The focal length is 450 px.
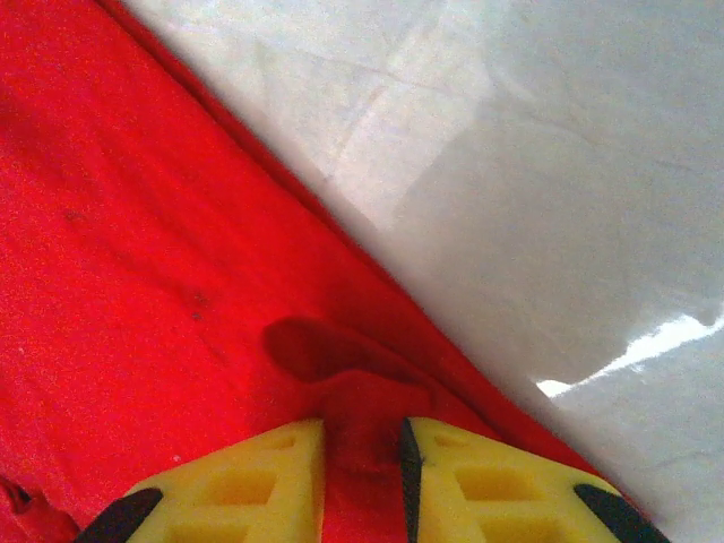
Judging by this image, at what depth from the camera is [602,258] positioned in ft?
0.241

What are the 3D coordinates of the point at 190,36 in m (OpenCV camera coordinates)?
(-0.032, -0.046, 0.086)

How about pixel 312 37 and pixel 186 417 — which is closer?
pixel 312 37

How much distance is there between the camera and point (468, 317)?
0.090 m

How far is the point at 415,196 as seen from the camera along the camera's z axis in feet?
0.270

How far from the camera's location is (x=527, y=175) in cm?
7.2

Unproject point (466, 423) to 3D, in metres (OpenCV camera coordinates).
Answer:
(0.023, 0.032, 0.095)

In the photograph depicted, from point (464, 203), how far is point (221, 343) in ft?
0.241

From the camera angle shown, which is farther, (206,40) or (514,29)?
(206,40)

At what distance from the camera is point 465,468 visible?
0.227 ft

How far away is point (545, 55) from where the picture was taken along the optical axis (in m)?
0.063

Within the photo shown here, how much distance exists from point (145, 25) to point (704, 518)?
0.497 ft

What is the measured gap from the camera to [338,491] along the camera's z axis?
10.1 cm

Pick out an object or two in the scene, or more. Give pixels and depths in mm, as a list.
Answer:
- red cloth [364,420]: 93 mm

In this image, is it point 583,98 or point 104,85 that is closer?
point 583,98

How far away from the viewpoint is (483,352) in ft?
0.306

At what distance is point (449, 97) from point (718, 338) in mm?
59

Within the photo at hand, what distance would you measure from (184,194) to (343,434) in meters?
0.064
